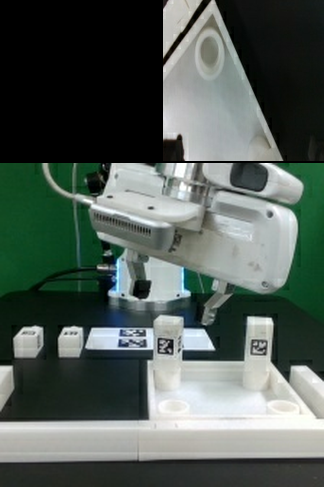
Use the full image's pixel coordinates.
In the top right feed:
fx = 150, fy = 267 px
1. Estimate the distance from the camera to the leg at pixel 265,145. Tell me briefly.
Depth: 208 mm.
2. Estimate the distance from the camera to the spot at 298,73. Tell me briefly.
Depth: 229 mm.
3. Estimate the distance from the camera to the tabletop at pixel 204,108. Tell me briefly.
Depth: 201 mm.
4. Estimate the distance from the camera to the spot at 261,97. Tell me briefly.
Depth: 221 mm.
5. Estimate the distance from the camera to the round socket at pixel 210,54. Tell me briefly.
Depth: 185 mm.
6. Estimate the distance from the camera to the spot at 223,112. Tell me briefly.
Depth: 208 mm.
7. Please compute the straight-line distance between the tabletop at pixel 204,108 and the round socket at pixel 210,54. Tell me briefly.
My estimate is 45 mm.
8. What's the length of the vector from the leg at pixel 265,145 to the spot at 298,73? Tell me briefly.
Around 78 mm.
